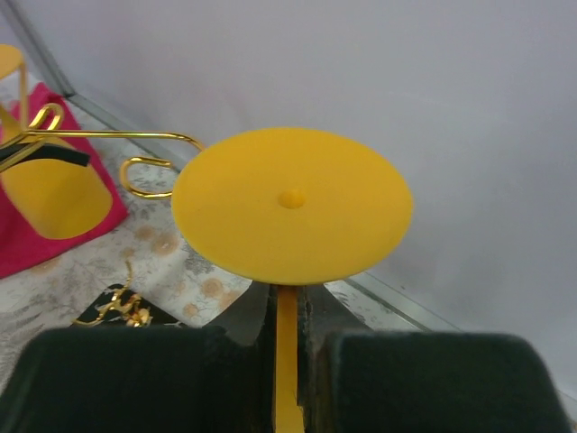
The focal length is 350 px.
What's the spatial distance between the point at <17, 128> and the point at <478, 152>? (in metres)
Roughly 0.387 m in a straight line.
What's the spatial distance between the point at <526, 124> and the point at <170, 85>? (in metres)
Roughly 0.431 m in a straight line.
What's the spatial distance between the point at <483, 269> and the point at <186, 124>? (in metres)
Roughly 0.443 m in a straight line.
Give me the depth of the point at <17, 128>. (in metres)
It's roughly 0.308 m from the lens.
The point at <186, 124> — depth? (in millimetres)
It's roughly 536 mm from the lens.
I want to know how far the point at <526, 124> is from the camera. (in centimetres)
It's about 23.1 cm away.
